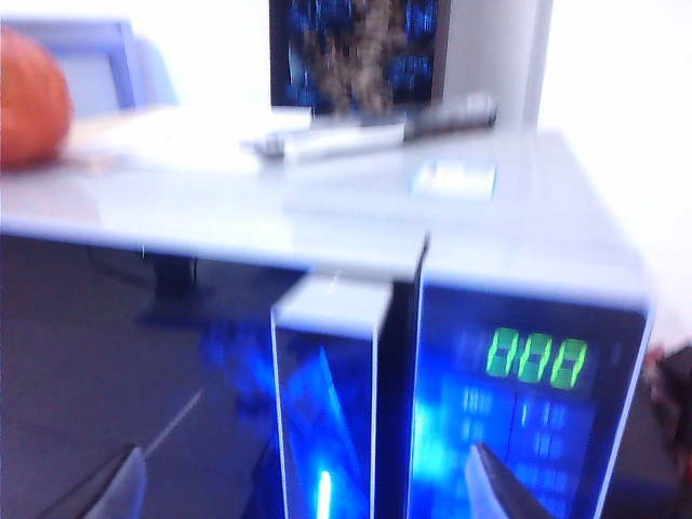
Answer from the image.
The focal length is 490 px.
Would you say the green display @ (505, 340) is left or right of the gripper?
right
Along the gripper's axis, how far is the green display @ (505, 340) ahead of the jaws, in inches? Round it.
3
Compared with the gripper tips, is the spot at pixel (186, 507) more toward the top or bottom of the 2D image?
bottom
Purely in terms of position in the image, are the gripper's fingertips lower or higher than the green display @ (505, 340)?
lower
